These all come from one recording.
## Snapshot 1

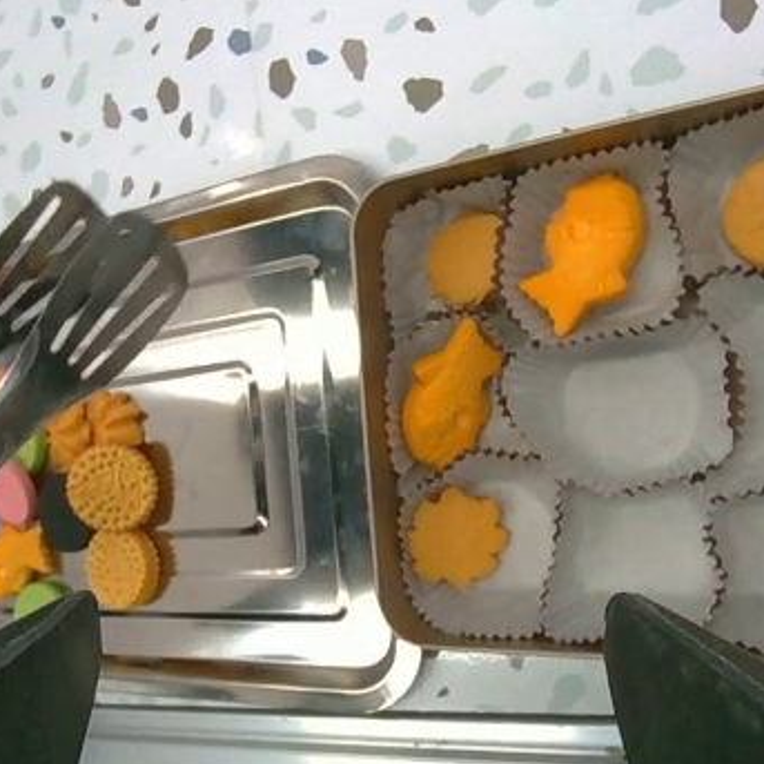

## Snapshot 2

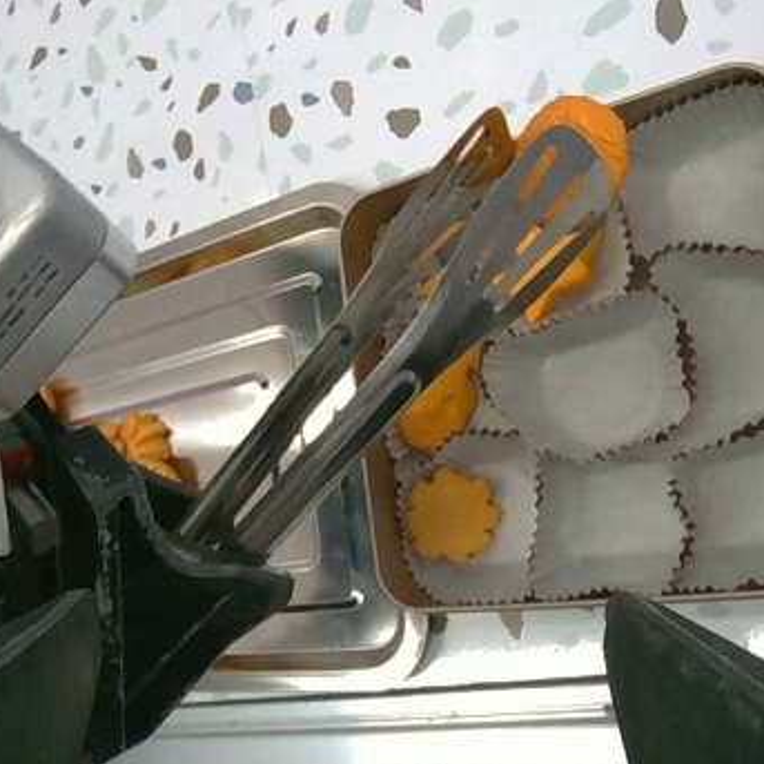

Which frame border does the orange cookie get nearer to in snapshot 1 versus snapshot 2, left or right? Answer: left
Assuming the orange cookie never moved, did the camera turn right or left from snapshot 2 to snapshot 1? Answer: right
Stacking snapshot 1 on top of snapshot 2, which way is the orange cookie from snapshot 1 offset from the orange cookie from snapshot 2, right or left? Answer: left
